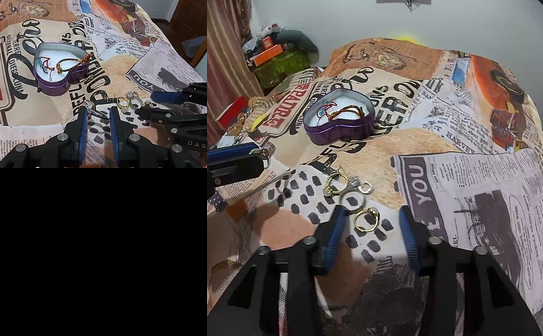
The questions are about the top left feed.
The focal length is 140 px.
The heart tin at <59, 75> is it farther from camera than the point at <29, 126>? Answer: Yes.
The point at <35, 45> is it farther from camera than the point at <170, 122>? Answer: Yes.
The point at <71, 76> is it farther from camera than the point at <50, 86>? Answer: Yes.
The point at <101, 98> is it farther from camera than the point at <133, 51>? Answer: No.
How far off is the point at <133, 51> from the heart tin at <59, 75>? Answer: ~185 mm.
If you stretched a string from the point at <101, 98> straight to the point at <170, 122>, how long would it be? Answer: ~96 mm.
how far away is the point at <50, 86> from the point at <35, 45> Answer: ~122 mm.
